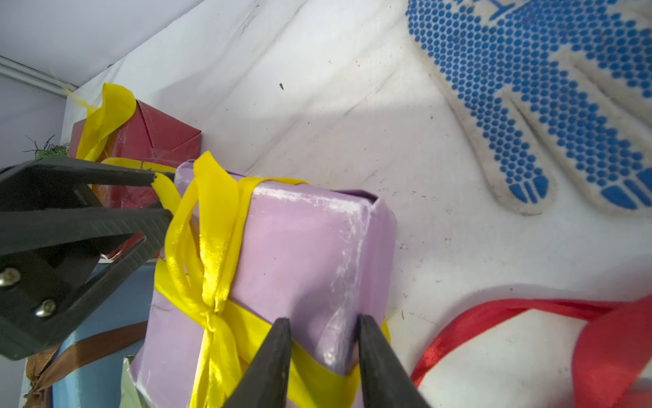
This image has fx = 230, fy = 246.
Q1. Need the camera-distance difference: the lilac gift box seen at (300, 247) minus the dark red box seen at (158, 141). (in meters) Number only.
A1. -0.122

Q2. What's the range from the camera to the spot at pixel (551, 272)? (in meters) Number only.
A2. 0.116

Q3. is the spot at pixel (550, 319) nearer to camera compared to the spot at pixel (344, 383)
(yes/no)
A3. No

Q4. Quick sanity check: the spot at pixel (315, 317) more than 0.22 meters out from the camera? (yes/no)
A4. No

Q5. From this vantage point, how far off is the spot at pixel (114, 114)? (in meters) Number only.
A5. 0.196

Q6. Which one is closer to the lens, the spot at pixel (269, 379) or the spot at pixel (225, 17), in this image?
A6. spot at pixel (269, 379)

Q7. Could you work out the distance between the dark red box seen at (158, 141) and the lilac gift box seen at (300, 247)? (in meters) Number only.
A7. 0.205

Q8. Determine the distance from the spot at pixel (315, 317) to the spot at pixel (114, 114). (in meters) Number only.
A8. 0.233

